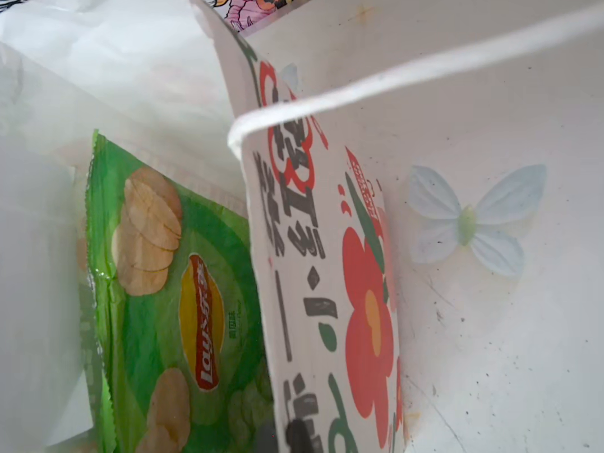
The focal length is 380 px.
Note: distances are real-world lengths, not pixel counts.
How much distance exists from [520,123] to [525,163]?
3.4 cm

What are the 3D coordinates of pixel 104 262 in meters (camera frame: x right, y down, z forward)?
(-0.080, 0.013, 0.148)

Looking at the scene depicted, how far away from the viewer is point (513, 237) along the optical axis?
0.305 metres

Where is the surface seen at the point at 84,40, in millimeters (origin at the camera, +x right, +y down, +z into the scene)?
(-94, -75, 157)

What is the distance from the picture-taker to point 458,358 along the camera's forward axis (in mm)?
301

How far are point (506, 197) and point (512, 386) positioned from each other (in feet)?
0.441

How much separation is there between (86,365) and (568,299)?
12.21 inches

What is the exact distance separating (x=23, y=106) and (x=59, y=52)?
2.9 cm

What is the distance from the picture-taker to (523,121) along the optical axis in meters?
0.321

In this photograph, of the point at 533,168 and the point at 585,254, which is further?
the point at 533,168

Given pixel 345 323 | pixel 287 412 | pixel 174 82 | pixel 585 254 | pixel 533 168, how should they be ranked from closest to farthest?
pixel 287 412
pixel 345 323
pixel 174 82
pixel 585 254
pixel 533 168

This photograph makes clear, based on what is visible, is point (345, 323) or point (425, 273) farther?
point (425, 273)

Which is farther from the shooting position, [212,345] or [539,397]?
[539,397]

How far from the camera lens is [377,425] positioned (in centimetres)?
15.5

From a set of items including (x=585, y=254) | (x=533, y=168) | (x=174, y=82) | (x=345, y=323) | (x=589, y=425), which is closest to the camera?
(x=345, y=323)

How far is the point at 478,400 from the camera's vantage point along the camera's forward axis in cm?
28.9

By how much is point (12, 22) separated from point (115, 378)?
144 mm

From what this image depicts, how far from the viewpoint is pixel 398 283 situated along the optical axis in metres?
0.330

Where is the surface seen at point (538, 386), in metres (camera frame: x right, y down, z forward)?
(0.168, 0.106, 0.278)

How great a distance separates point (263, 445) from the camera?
0.255 ft

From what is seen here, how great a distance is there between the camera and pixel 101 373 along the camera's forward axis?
14.6cm

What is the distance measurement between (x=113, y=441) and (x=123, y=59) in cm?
14.4

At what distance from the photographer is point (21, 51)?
6.29 inches
